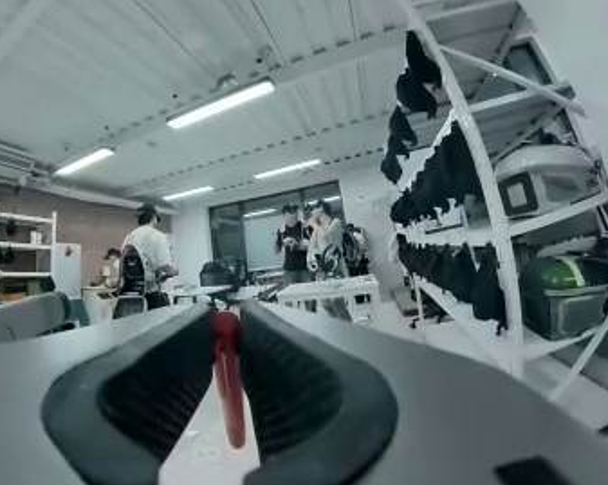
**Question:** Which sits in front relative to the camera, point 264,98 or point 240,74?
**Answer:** point 240,74

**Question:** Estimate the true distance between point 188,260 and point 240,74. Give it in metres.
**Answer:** 4.03 m

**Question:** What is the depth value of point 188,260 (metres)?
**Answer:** 5.34 m

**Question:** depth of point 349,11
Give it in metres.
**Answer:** 1.88 m

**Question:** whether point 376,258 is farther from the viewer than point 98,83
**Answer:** yes

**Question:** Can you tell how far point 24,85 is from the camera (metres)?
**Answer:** 1.47 m

